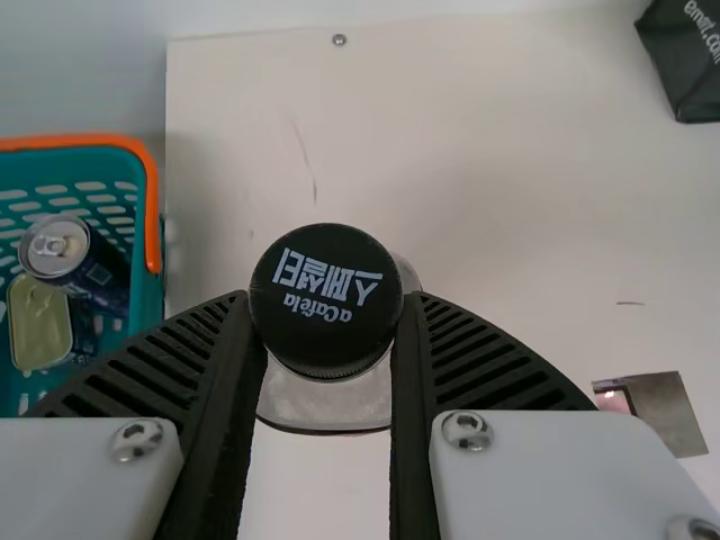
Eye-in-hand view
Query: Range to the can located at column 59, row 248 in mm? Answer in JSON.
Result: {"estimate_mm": 340}
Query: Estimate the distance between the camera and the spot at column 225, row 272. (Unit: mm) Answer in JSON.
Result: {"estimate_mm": 353}
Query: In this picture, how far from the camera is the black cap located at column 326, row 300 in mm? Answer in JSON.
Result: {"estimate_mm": 109}
